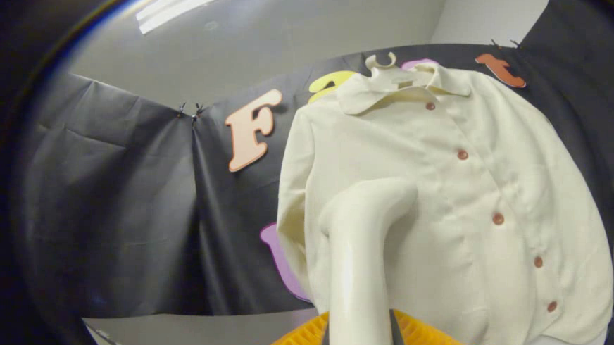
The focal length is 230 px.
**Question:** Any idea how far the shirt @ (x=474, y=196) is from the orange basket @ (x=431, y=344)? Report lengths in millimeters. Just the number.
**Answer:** 202

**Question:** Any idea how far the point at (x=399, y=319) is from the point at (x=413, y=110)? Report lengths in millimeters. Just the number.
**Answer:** 295

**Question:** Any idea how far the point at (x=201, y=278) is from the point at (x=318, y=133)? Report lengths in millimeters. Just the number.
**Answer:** 619

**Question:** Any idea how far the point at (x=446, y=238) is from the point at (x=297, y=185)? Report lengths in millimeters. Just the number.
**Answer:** 186

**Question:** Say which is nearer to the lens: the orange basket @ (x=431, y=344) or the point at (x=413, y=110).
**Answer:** orange basket @ (x=431, y=344)

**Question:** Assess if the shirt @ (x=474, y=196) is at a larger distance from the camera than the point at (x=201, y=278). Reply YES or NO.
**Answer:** NO

